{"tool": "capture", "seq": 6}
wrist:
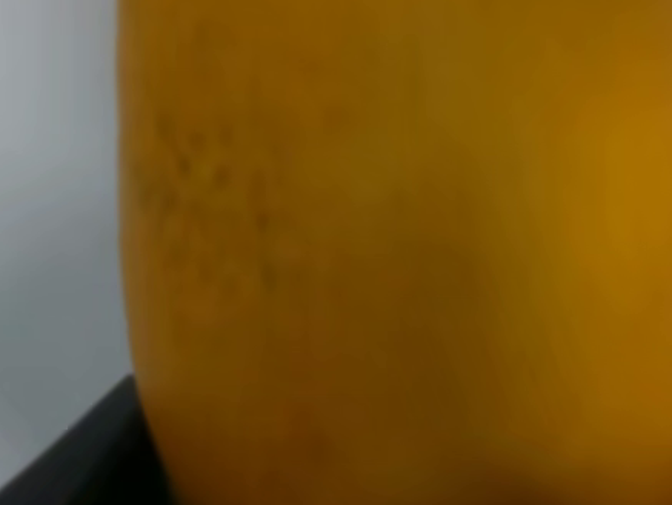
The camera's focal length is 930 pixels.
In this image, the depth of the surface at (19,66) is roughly 16.4 centimetres.
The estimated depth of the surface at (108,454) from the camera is 10.8 centimetres.
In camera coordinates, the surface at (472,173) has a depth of 7.7 centimetres.
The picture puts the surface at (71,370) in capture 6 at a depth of 17.7 centimetres.
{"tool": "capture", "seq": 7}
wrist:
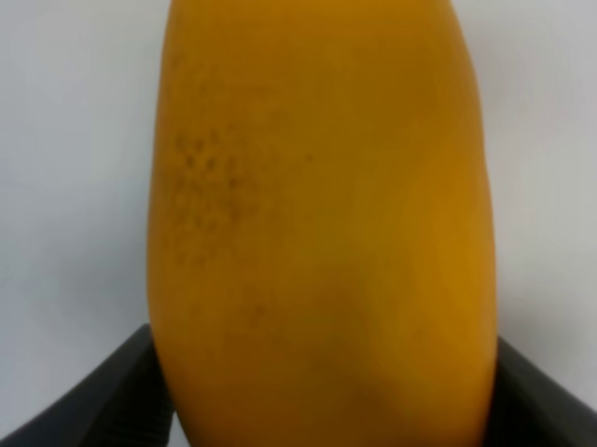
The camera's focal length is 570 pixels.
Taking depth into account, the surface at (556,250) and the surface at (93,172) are 16.3 centimetres apart.
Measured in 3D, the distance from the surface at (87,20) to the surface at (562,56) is 16.5 centimetres.
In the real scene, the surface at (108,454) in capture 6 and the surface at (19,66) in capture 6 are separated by 8.3 centimetres, point to point.
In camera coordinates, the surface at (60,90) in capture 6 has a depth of 16.1 centimetres.
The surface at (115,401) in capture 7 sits 10.0 centimetres from the camera.
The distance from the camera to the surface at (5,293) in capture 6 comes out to 17.9 centimetres.
